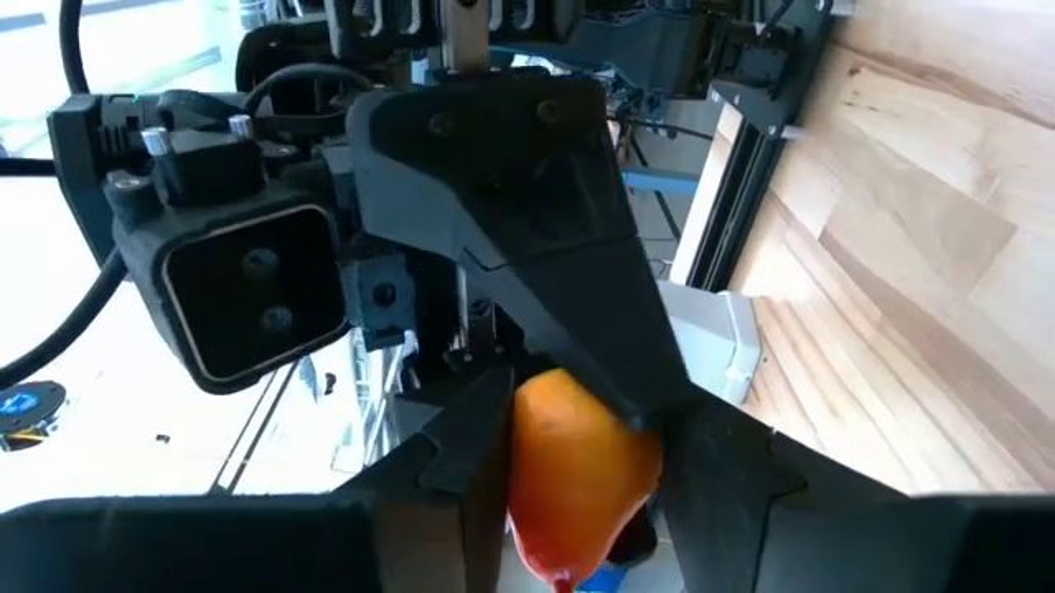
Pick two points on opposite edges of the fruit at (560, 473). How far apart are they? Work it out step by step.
Physical size ~ 2.7 cm
Opposite edges: (515, 536), (607, 410)
Size in pixels = sqrt((607 - 515)**2 + (536 - 410)**2) = 156 px
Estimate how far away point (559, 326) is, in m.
0.093
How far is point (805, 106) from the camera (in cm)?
49.7
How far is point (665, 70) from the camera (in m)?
0.471
